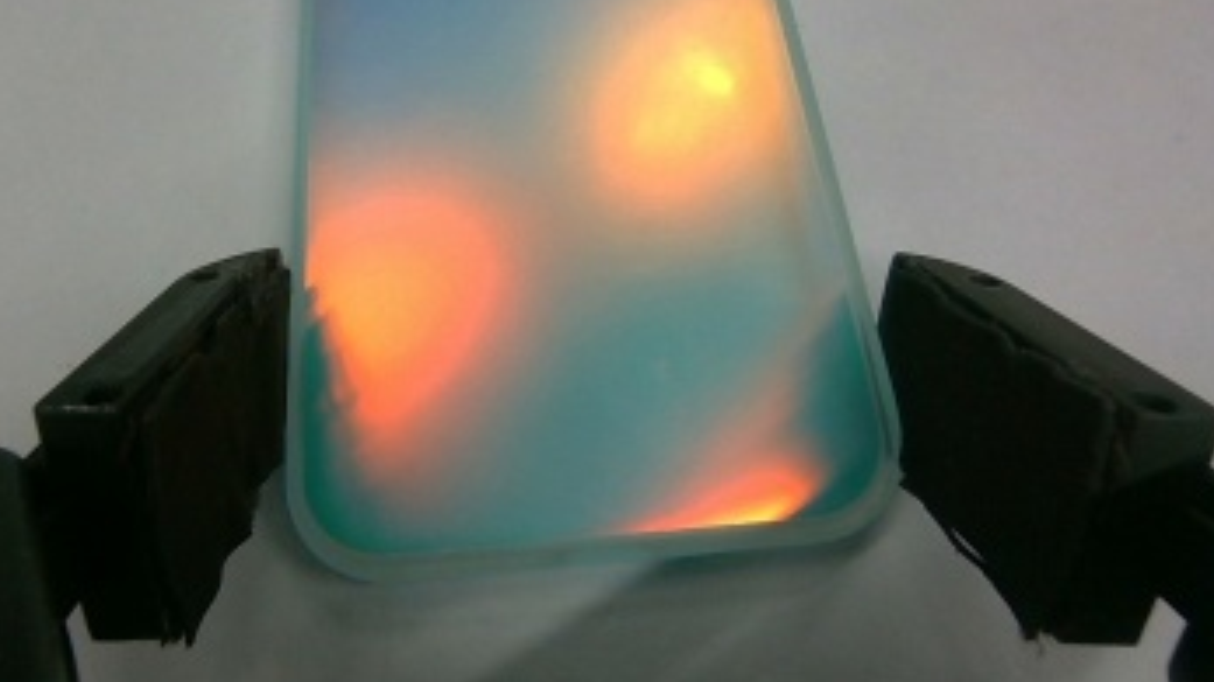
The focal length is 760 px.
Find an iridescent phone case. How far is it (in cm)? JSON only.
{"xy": [589, 386], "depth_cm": 8.6}
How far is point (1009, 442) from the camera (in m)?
0.07
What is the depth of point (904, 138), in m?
0.12
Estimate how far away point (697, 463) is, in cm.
8.3
